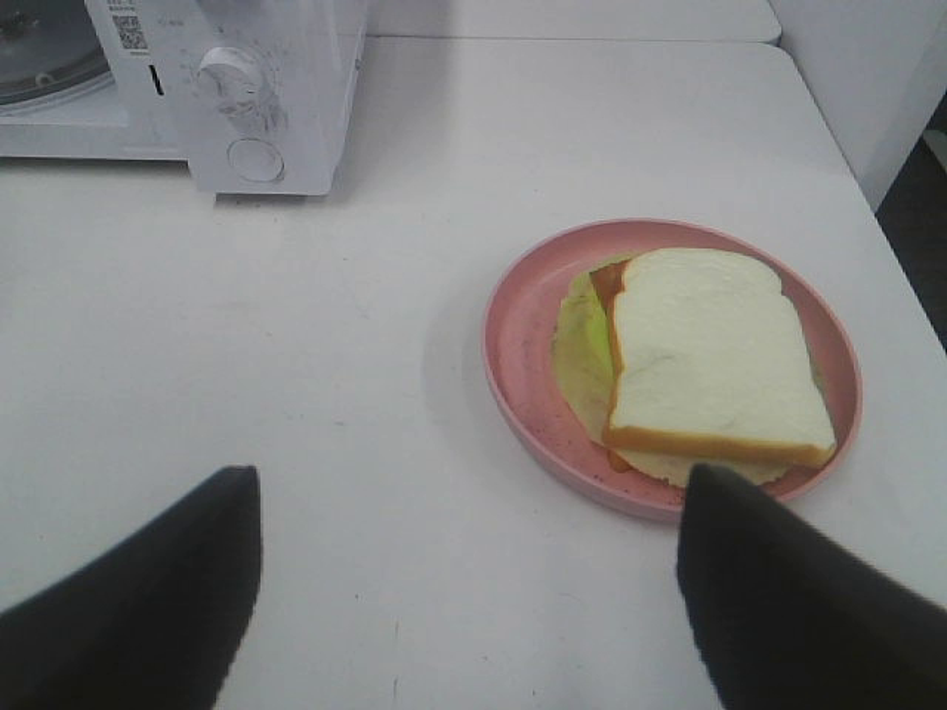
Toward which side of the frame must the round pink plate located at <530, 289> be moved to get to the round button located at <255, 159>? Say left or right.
Left.
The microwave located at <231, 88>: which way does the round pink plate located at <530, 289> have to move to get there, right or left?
Left.
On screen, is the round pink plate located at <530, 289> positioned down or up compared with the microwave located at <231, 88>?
Down.
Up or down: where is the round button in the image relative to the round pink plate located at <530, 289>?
Up.
